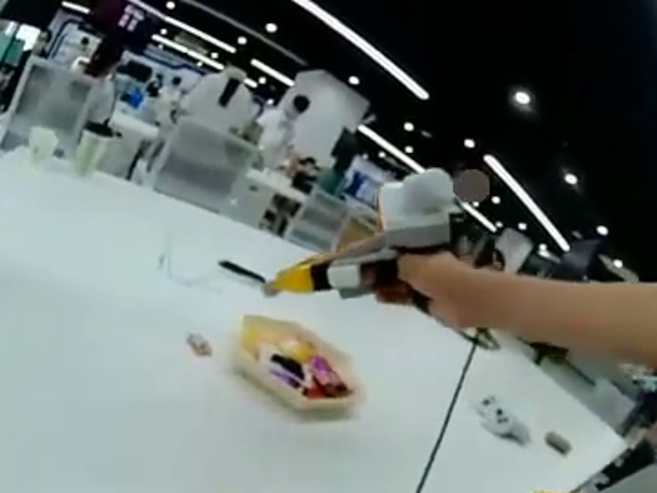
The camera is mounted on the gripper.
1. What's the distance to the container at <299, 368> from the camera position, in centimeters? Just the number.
50.6
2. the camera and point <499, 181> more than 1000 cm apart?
no
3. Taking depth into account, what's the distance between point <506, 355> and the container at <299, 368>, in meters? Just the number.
1.396
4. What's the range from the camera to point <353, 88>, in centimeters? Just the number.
555.1
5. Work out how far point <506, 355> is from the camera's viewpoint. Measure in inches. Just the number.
61.7
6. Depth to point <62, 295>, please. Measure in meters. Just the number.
0.416
